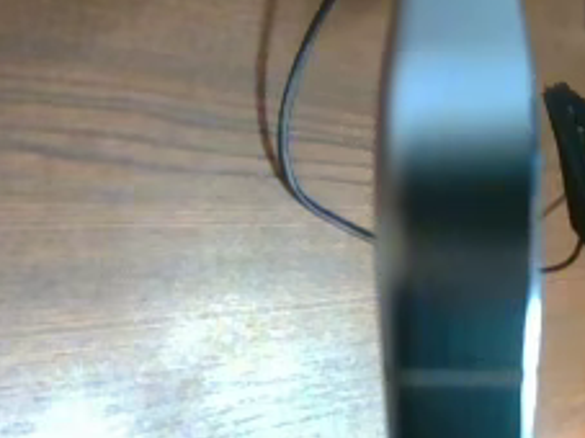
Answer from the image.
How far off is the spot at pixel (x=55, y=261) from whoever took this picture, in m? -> 0.358
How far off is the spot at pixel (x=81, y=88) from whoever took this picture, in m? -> 0.342
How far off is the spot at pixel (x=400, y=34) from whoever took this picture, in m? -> 0.060
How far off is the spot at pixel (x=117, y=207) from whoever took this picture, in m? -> 0.367
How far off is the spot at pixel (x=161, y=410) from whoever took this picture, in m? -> 0.411
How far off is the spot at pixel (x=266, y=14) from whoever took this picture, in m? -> 0.383
